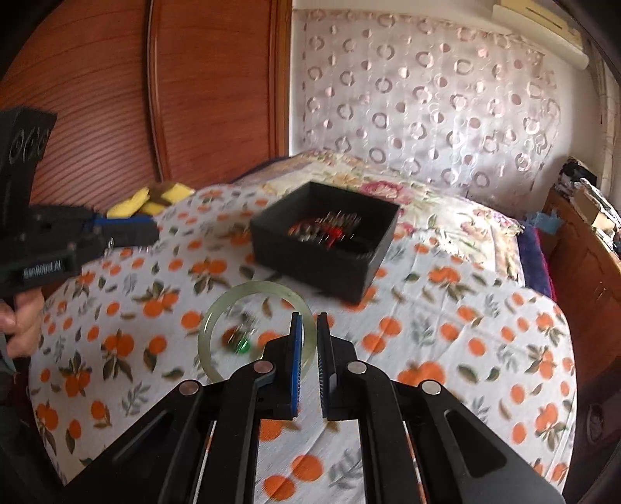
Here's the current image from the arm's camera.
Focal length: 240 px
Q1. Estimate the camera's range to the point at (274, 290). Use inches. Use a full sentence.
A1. The depth of the point at (274, 290) is 5.7 in.

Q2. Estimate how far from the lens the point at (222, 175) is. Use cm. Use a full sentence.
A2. The camera sees the point at (222, 175) at a depth of 105.7 cm.

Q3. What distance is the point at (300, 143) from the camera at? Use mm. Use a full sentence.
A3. Seen from the camera, the point at (300, 143) lies at a depth of 2186 mm.

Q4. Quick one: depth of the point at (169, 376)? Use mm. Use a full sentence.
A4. In camera coordinates, the point at (169, 376) has a depth of 159 mm.

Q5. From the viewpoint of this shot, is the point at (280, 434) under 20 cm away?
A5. yes

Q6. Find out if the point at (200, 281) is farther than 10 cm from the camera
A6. yes

